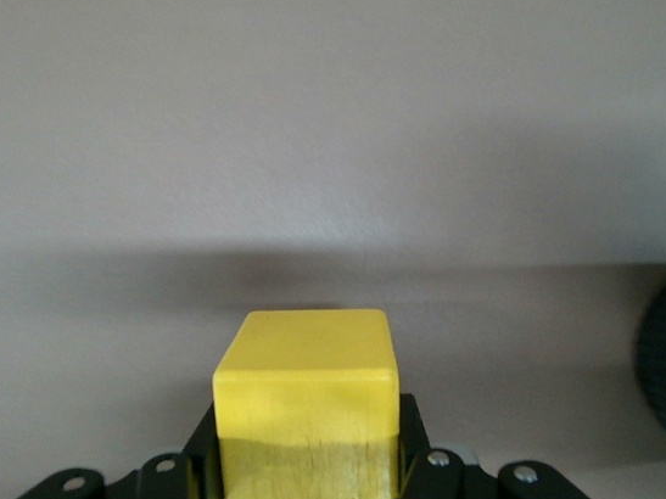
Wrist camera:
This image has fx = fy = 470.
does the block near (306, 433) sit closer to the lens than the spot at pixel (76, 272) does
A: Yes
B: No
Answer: A: Yes
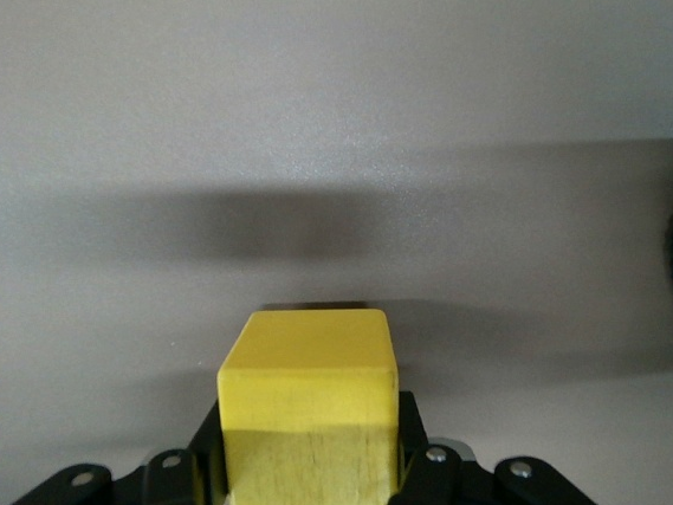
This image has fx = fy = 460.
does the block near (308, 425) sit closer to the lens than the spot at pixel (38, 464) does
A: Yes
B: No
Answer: A: Yes
